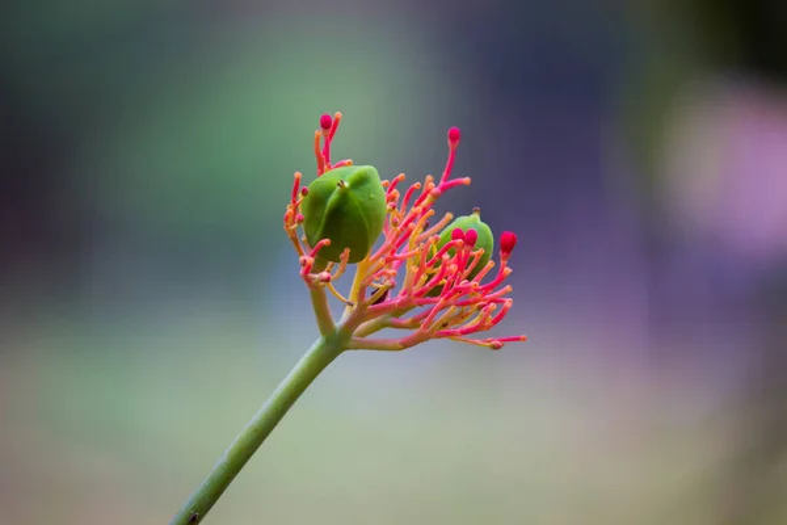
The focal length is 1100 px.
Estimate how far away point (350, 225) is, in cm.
16.6
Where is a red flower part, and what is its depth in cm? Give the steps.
Pixel: (413, 265)
Edge pixels: (298, 176), (510, 341)
Size in pixels = √((510 - 298)² + (341 - 176)²) = 269 px
Physical size ≈ 4.3 cm
Depth = focal length · physical size / size in pixels = 1100 · 4.3 / 269 = 17.6 cm
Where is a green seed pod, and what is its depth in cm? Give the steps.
Pixel: (345, 211)
Edge pixels: (329, 260), (360, 166)
Size in pixels = √((360 - 329)² + (260 - 166)²) = 99 px
Physical size ≈ 1.5 cm
Depth = focal length · physical size / size in pixels = 1100 · 1.5 / 99 = 16.7 cm
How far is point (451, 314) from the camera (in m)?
0.18
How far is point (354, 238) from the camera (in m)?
0.17
